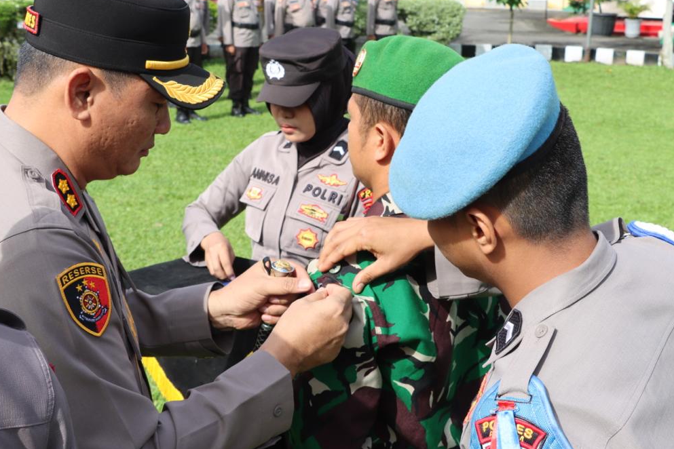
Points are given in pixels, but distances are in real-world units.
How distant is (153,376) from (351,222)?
2049 mm

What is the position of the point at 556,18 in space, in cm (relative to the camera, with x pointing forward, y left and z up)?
(2399, -664, 622)

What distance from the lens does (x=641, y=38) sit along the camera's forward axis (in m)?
20.4

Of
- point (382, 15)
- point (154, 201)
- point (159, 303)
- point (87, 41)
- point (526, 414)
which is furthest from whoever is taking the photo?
point (382, 15)

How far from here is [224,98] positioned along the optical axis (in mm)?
11430

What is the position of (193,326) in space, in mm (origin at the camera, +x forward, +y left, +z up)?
(2123, 384, -273)

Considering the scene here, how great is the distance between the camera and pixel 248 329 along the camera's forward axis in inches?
83.3

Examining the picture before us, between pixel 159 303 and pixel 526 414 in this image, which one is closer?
pixel 526 414

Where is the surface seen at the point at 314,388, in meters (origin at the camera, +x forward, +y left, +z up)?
(1.76, 0.05, -0.36)

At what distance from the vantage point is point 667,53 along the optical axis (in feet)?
47.8

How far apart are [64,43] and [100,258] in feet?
1.51

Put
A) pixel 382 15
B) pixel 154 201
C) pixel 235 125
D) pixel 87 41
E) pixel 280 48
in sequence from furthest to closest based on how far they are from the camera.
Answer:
pixel 382 15, pixel 235 125, pixel 154 201, pixel 280 48, pixel 87 41

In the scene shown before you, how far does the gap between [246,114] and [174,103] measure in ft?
28.4

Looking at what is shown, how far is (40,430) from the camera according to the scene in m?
0.89

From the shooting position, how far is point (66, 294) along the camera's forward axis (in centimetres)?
145

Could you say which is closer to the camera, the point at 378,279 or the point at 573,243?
the point at 573,243

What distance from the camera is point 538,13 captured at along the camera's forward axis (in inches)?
1037

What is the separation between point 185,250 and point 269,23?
30.6 feet

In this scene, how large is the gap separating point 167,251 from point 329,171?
9.13 feet

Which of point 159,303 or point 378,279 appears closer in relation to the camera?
point 378,279

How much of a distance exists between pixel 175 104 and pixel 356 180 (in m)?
1.21

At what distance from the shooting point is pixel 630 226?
173 cm

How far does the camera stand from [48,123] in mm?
1698
